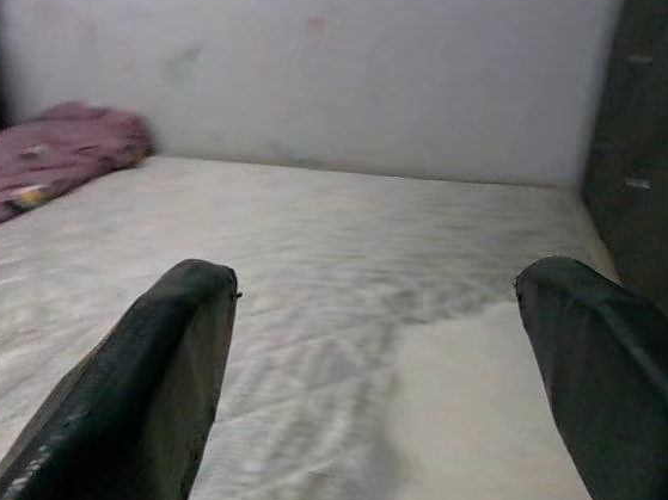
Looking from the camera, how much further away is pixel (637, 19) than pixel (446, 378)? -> Around 430 millimeters
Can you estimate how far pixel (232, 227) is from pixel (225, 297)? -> Around 943 millimeters
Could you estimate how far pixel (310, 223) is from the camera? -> Around 1019 millimeters
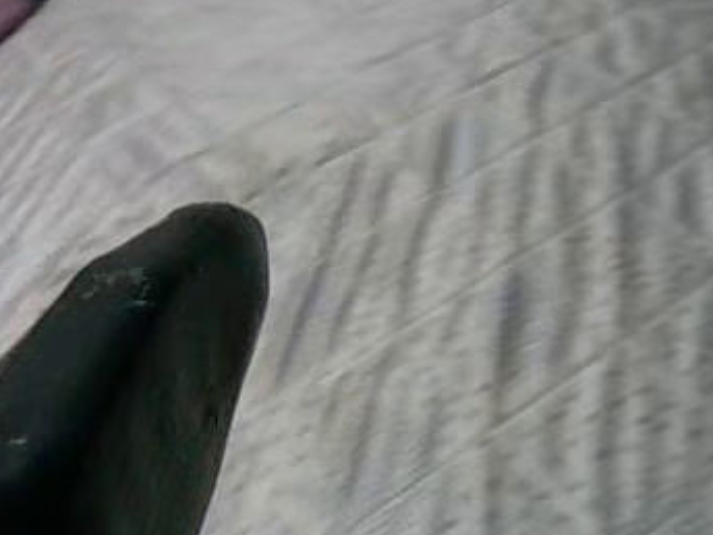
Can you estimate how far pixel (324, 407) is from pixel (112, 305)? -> Around 447 millimeters
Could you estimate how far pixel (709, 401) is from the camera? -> Around 449 millimeters
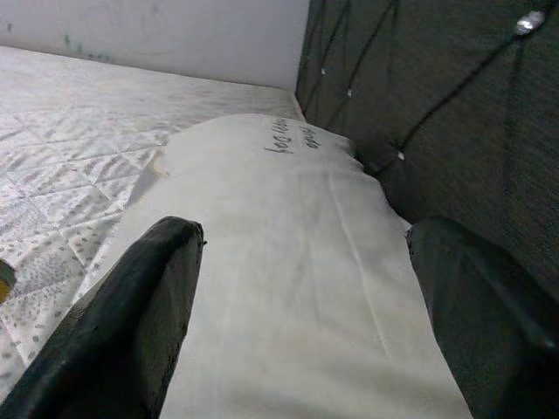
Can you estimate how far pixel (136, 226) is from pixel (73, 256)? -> Around 186 millimeters
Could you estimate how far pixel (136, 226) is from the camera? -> Around 327 millimeters
